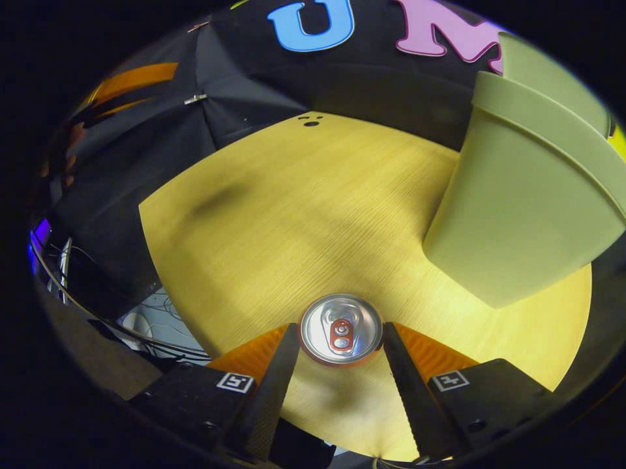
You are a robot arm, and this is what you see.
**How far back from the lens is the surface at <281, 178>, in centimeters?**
Maybe 42.5 centimeters.

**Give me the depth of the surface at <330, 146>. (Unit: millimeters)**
Around 495 millimeters.

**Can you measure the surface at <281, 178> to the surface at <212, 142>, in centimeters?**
They're about 62.3 centimeters apart.

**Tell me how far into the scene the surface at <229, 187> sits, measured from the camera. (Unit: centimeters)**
Approximately 43.0 centimeters.

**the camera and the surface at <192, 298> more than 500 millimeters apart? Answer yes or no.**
no

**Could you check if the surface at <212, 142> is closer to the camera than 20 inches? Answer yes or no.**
no

